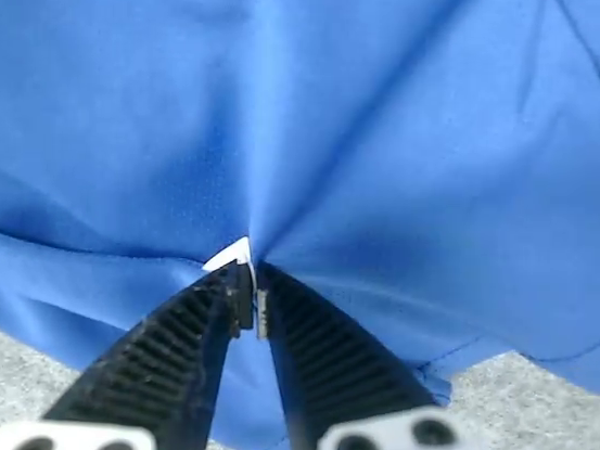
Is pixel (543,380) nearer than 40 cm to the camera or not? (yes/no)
Yes.
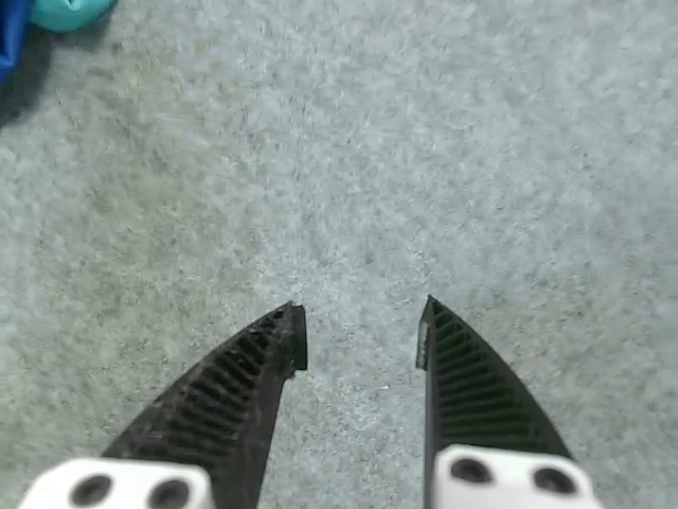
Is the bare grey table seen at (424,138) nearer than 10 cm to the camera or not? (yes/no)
No.
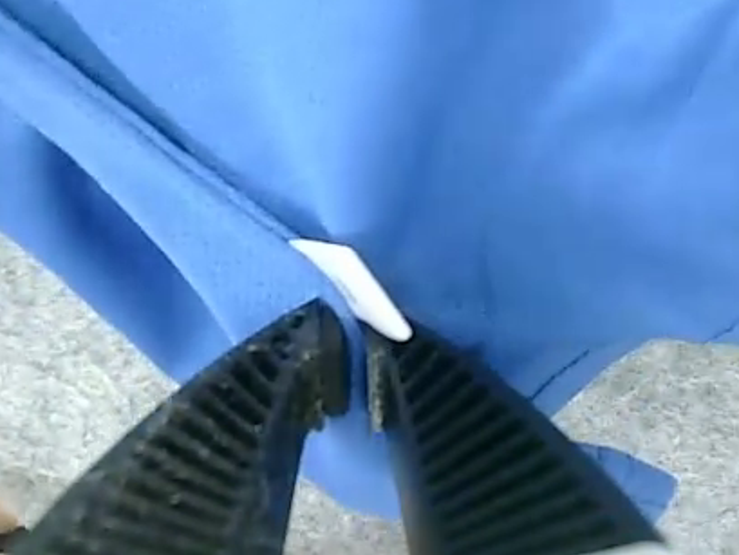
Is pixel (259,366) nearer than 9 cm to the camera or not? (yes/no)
No.
